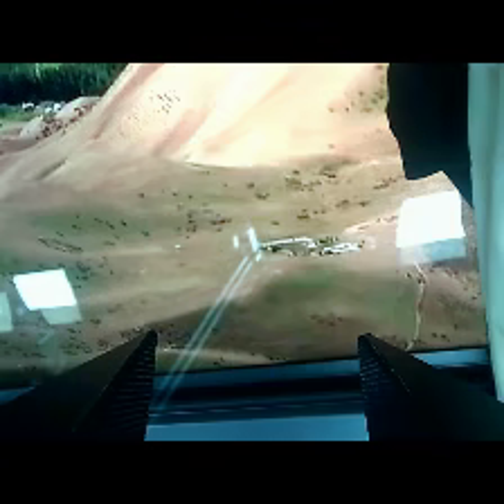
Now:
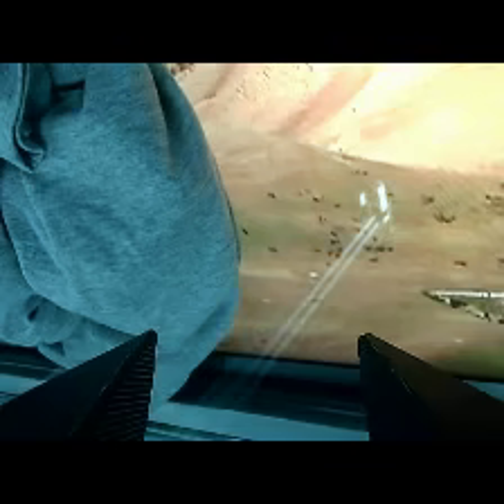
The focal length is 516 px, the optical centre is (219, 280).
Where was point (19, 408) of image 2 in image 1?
on the gripper
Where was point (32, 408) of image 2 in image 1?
on the gripper
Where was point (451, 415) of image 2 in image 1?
on the gripper
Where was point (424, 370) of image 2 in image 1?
on the gripper
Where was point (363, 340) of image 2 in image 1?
on the gripper
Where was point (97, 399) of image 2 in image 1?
on the gripper
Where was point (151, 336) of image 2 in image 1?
on the gripper
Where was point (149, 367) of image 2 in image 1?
on the gripper
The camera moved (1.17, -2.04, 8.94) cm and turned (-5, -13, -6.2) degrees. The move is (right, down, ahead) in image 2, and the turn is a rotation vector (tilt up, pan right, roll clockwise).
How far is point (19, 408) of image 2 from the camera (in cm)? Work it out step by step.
Match in image 1: it moves with the camera, so can't triangulate
Depth ~ 10.9 cm
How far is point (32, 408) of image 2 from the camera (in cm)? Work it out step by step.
Match in image 1: it moves with the camera, so can't triangulate
Depth ~ 10.9 cm
